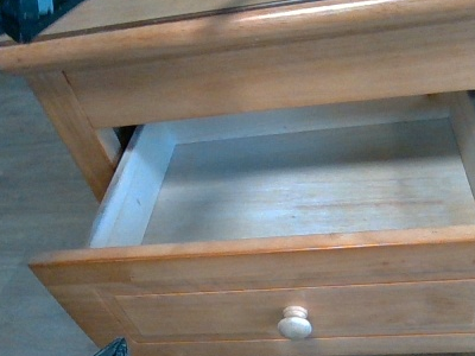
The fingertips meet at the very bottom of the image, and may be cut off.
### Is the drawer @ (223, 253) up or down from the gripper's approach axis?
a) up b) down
b

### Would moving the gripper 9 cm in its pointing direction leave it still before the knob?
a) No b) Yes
b

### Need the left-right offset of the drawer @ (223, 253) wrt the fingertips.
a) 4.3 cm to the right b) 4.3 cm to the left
b

